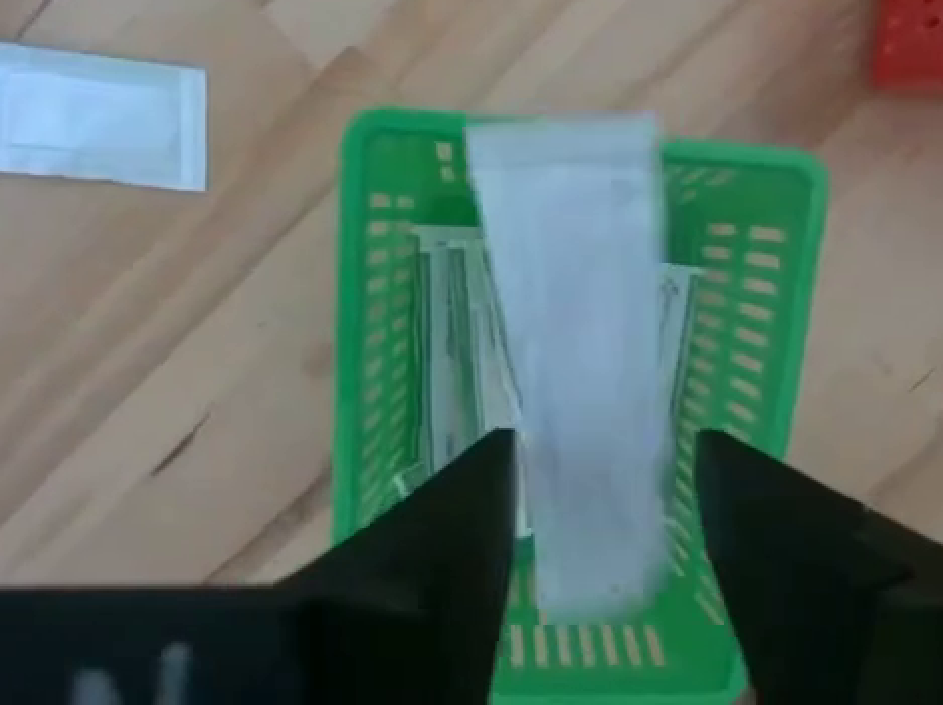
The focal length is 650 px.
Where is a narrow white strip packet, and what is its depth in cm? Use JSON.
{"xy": [17, 109], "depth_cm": 17.6}
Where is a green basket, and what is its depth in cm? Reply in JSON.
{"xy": [744, 191], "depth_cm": 16.9}
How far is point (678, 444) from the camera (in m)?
0.21
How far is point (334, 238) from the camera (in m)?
0.20
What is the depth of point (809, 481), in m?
0.08
